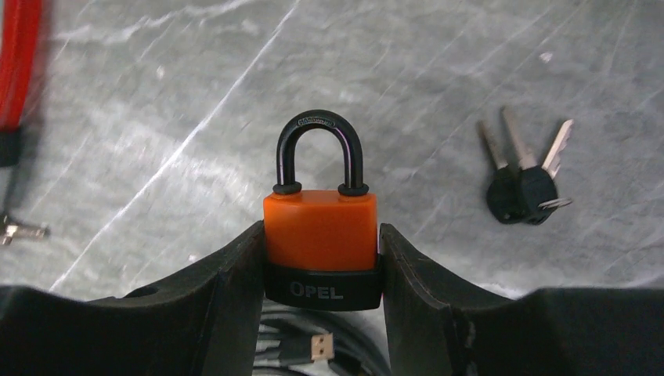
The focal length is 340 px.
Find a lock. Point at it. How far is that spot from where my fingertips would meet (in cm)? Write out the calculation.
Where the fingertips would meet: pixel (324, 229), depth ≈ 14.9 cm
Lock: pixel (323, 265), depth ≈ 12.3 cm
Ahead = object depth - fingertip depth = 12.3 - 14.9 = -2.6 cm
Right of the fingertips ≈ 0.1 cm
Down from the fingertips ≈ 1.0 cm
Straight-line distance = sqrt(ahead^2 + right^2 + down^2) = sqrt((-2.6)^2 + 0.1^2 + 1.0^2) = 2.8 cm
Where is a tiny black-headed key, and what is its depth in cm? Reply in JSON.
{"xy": [540, 201], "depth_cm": 15.9}
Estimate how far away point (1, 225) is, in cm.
21.1
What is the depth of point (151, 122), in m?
0.186
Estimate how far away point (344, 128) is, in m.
0.120
